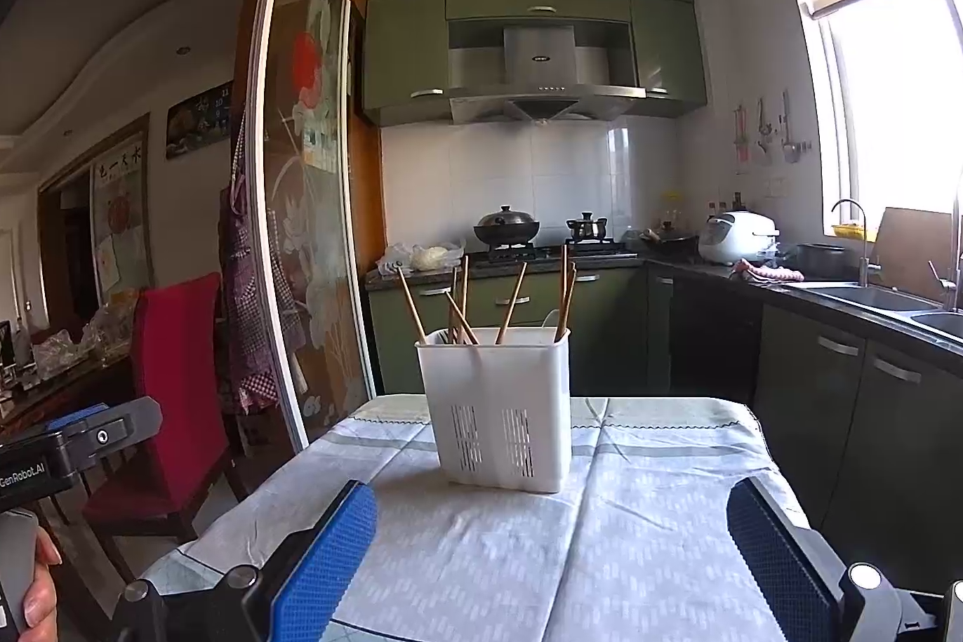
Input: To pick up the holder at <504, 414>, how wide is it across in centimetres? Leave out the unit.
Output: 14.1
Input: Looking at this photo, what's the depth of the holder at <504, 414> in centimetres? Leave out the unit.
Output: 39.9
